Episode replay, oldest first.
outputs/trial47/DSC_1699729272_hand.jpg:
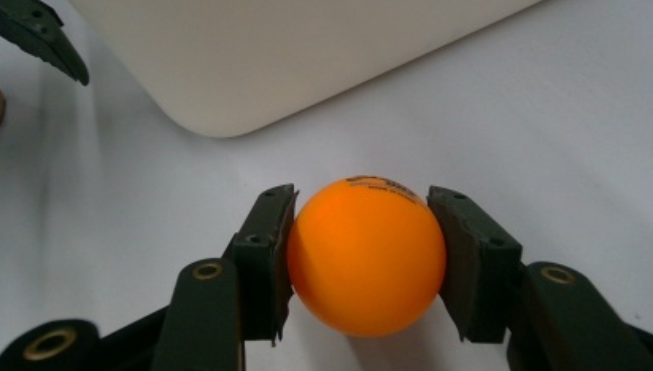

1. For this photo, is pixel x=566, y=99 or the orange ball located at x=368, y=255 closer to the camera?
The orange ball located at x=368, y=255
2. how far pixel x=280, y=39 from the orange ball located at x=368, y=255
91 mm
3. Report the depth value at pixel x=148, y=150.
172 mm
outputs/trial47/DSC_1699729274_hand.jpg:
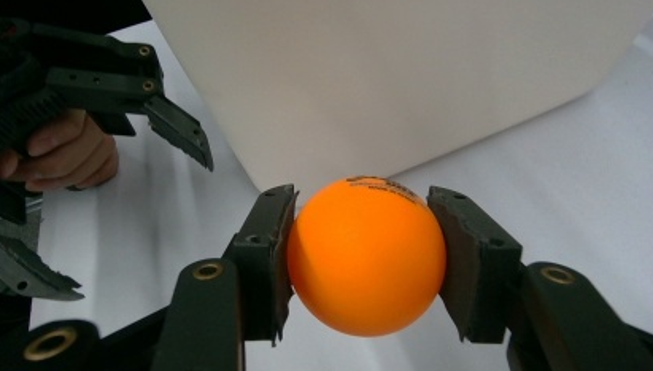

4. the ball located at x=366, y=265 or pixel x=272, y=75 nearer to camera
The ball located at x=366, y=265
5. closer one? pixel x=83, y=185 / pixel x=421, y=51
Pixel x=421, y=51
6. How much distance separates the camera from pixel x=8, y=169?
166 mm
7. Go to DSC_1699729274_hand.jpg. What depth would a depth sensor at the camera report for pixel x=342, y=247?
64 mm
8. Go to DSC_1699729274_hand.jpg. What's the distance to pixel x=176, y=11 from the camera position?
98 mm
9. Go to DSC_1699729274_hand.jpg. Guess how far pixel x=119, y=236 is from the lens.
224 mm
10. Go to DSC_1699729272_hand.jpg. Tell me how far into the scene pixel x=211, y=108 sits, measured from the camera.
138 mm
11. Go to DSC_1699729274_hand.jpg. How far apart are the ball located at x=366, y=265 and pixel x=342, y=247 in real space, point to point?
5 mm
